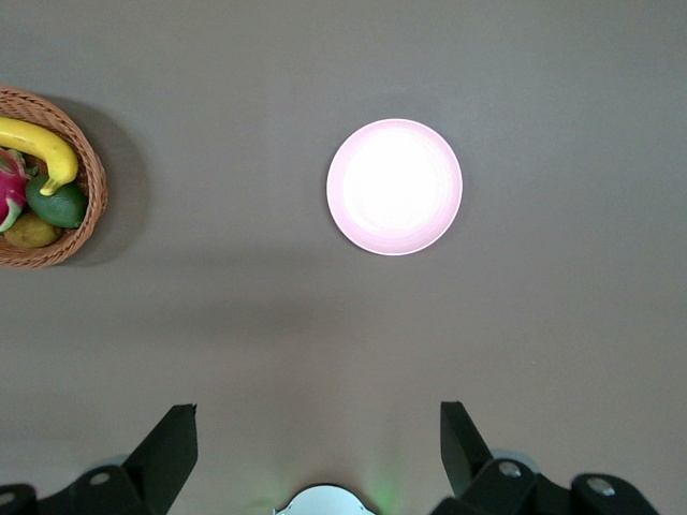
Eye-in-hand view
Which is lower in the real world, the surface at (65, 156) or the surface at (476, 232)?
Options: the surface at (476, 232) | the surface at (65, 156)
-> the surface at (476, 232)
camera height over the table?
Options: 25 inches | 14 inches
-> 25 inches
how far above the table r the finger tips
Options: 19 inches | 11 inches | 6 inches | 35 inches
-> 19 inches
